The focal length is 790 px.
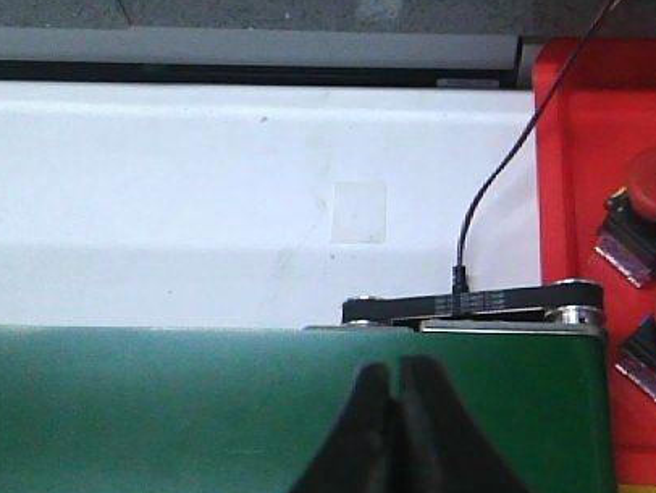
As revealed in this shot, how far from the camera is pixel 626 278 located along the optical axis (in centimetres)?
40.8

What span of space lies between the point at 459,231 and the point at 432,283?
36 millimetres

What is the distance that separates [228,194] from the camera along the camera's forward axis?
47.0 cm

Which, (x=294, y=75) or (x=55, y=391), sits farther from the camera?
(x=294, y=75)

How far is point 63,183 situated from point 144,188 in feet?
0.16

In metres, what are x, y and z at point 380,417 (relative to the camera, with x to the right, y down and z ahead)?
(0.006, 0.020, 0.094)

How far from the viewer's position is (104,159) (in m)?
0.49

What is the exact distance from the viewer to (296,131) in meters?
0.49

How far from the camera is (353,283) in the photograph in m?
0.43

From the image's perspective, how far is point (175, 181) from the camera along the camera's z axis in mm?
479

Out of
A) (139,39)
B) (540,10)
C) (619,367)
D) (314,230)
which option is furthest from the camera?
(139,39)

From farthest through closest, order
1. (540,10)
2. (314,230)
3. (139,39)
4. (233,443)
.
(139,39)
(314,230)
(540,10)
(233,443)

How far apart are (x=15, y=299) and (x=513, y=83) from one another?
316mm

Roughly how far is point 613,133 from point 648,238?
0.10 m

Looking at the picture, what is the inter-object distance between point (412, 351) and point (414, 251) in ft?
0.37

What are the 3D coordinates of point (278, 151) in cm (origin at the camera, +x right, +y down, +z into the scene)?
(-3.0, -5.8, 48.1)

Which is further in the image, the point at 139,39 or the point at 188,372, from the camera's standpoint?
the point at 139,39

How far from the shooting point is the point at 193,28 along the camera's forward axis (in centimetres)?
47.4

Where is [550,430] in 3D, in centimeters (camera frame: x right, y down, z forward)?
(8.8, 7.3, 31.2)

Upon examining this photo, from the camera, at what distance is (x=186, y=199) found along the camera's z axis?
472 mm

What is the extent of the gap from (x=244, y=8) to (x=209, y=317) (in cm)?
16.9

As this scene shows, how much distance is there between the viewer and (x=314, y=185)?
1.530 feet

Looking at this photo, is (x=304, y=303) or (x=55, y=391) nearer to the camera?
(x=55, y=391)
